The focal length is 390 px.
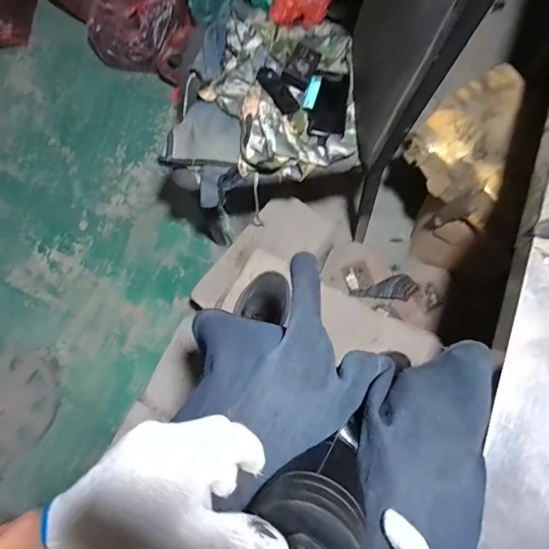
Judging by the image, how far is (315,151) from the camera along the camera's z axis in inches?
32.52

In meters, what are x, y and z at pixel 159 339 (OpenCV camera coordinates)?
(-0.357, 0.201, 1.238)

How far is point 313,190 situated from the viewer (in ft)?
4.119

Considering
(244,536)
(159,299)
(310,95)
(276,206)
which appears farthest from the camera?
(159,299)

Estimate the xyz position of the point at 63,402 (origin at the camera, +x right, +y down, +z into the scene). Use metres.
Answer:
(-0.628, 0.379, 1.192)

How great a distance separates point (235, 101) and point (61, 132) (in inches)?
35.35

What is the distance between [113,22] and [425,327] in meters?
1.408

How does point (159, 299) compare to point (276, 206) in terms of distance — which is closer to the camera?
point (276, 206)

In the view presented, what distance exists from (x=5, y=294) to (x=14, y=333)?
0.623 feet

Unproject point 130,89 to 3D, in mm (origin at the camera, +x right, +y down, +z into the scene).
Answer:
(-528, -680, 1413)

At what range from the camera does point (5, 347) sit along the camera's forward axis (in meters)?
1.204

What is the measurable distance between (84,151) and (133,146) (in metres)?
0.173

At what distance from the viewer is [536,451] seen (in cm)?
45.4

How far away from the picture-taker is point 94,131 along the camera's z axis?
1.390 m

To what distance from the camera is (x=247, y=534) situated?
0.254 meters

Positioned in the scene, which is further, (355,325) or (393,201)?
(393,201)

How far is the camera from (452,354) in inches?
18.78

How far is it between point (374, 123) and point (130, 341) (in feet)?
3.070

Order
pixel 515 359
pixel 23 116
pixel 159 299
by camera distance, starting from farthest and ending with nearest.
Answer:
1. pixel 23 116
2. pixel 159 299
3. pixel 515 359

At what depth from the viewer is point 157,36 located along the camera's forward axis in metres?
1.315

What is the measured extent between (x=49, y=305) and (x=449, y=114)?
123.6 cm

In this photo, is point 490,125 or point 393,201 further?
point 393,201

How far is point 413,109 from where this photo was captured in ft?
2.125
